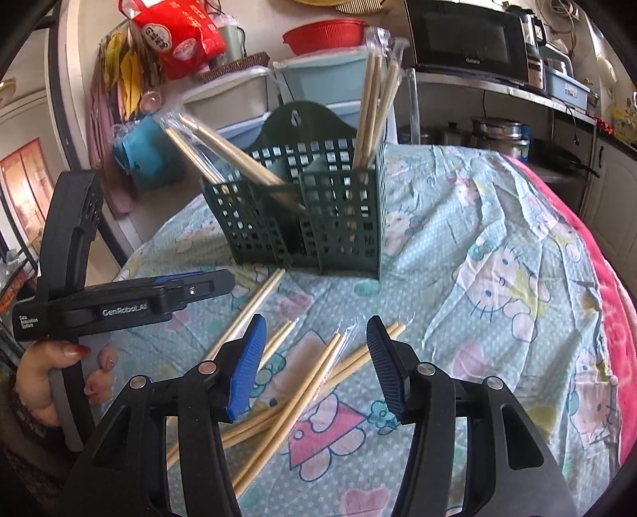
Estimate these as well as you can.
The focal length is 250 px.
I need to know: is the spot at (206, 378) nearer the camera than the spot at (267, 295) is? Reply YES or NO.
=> YES.
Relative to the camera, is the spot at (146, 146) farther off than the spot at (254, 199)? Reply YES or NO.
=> YES.
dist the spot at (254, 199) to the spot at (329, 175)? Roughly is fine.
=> Close to 74 mm.
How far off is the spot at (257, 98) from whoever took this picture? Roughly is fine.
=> Maybe 639 mm.
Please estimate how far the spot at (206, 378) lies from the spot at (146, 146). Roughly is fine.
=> Straight line: 1112 mm.
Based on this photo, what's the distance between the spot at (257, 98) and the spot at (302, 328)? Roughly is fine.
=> Best guess: 747 mm.
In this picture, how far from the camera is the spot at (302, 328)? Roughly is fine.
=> I'd say 196 mm.
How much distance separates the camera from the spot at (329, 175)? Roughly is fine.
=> Depth: 177 mm.
